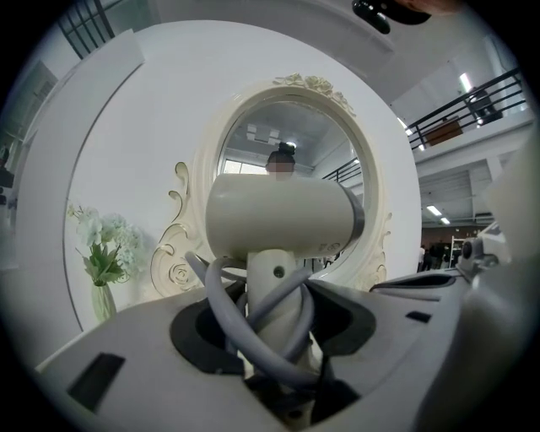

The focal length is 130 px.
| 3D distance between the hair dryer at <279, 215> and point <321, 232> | 1.5 inches |
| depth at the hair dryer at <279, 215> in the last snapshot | 3.5 inches |
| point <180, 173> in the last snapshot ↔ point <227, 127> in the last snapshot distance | 5.9 inches |
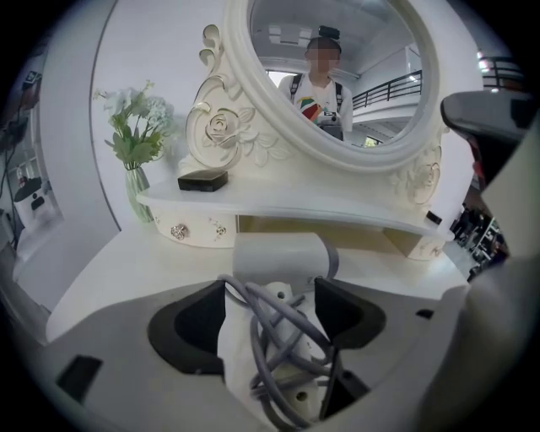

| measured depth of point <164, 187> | 7.2 inches |
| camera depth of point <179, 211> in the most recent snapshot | 6.3 inches |
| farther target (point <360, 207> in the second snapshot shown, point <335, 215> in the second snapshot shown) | point <360, 207> in the second snapshot shown |
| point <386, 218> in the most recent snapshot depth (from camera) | 6.3 inches |
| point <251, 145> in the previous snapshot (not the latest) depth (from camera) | 11.8 inches |
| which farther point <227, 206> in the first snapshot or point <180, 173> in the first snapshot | point <180, 173> in the first snapshot |
